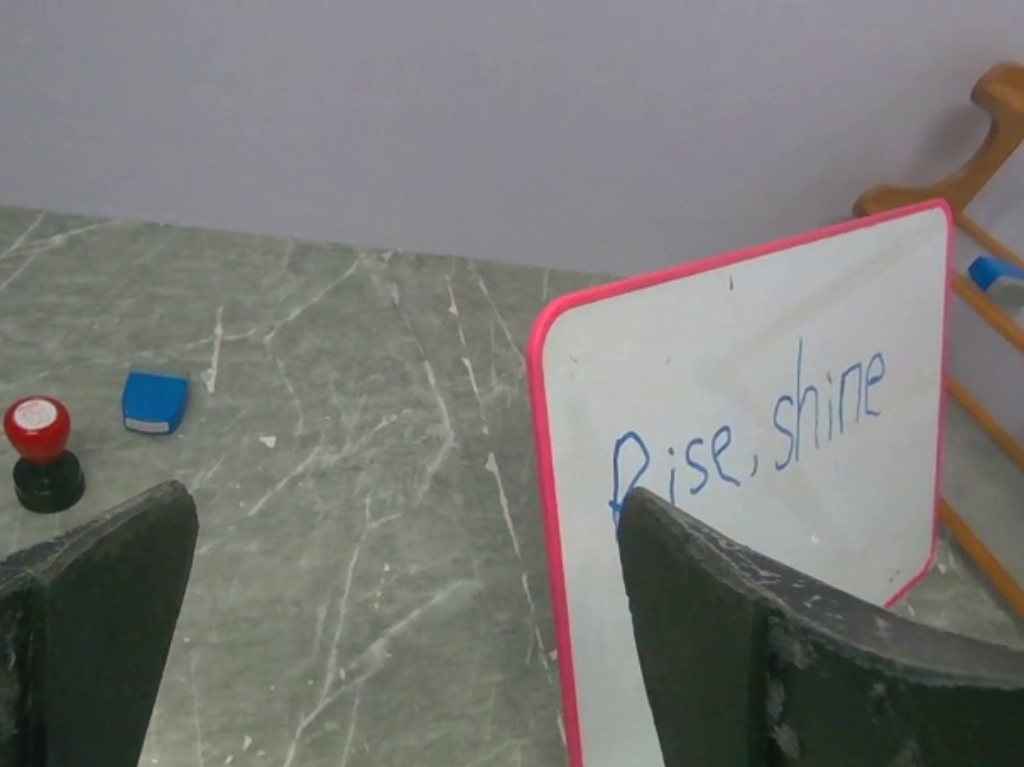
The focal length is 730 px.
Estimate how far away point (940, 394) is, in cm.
55.4
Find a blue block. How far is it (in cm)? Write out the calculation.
Pixel: (156, 392)
Edge pixels: (121, 400), (185, 407)
Size in pixels = sqrt((185 - 121)^2 + (407 - 400)^2) = 64 px
Actual size ≈ 4.5 cm
Depth = focal length * actual size / size in pixels = 730 * 4.5 / 64 = 51.3 cm
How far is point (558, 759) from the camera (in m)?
0.441
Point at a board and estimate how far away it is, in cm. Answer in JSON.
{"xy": [739, 372], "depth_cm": 39.1}
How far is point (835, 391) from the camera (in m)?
0.456
